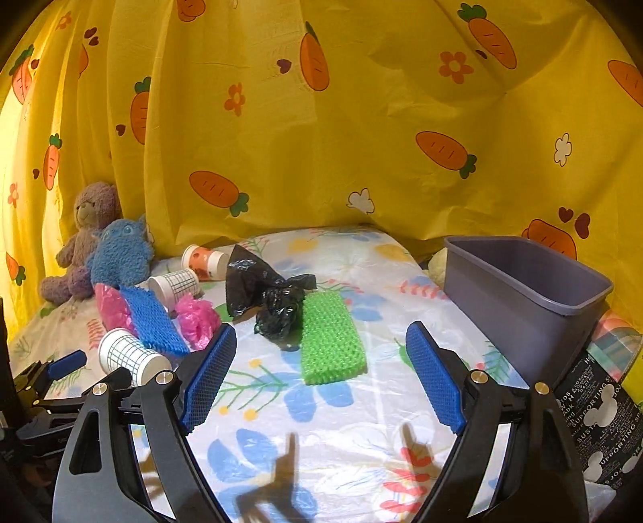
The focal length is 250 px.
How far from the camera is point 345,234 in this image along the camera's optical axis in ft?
1.754

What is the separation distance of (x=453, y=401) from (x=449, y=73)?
2.039ft

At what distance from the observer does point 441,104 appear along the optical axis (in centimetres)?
44.1

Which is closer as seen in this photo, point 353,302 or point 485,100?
point 353,302

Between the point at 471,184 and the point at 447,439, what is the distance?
580mm

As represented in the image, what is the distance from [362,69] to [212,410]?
0.670 meters

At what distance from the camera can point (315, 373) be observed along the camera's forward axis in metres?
0.216

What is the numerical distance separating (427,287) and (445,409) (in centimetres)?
30.9

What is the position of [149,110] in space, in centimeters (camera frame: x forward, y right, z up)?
(36.4, -36.7, 32.8)

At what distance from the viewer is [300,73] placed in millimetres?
358

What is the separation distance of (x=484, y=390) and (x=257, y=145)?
546mm

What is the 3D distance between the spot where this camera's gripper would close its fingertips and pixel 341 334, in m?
0.131

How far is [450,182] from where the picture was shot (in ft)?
1.723

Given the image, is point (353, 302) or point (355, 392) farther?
point (353, 302)

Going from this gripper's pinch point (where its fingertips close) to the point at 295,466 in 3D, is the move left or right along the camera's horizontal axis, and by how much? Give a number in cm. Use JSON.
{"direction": "left", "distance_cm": 1.9}

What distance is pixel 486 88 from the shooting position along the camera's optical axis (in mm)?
374

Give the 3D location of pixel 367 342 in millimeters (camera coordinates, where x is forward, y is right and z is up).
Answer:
(268, 54, -90)

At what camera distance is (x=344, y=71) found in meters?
0.423

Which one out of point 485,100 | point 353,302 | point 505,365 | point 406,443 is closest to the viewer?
point 406,443

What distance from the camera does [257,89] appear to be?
0.400 m

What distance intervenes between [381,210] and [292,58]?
368 millimetres

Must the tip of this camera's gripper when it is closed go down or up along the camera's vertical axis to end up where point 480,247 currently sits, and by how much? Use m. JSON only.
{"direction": "up", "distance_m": 0.063}

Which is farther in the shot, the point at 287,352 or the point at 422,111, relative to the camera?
the point at 422,111

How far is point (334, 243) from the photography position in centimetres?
49.4

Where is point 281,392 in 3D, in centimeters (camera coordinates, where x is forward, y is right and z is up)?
(21.7, -3.7, -12.6)

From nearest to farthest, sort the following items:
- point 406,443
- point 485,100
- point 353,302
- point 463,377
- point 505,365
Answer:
point 463,377, point 406,443, point 505,365, point 353,302, point 485,100

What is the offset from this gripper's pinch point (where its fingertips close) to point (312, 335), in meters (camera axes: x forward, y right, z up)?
(0.125, -0.009, -0.040)
